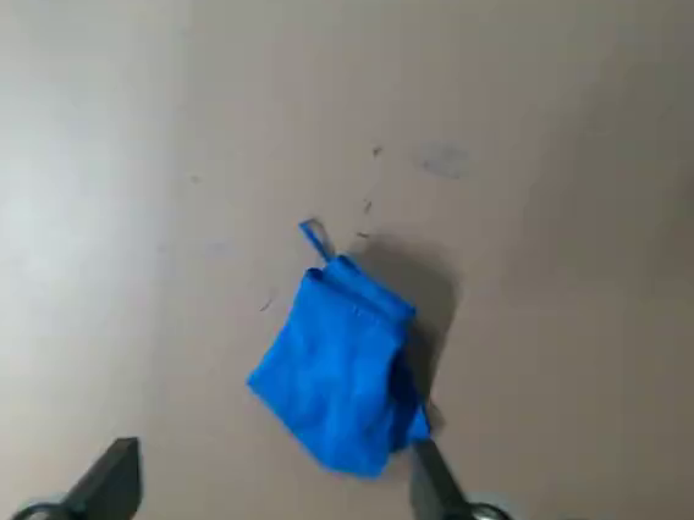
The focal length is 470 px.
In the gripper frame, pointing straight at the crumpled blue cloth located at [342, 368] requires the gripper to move down.
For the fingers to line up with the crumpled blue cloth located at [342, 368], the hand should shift 3.5 cm right.
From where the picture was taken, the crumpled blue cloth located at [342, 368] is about 33.6 cm away.
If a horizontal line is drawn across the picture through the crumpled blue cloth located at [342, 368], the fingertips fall below it.
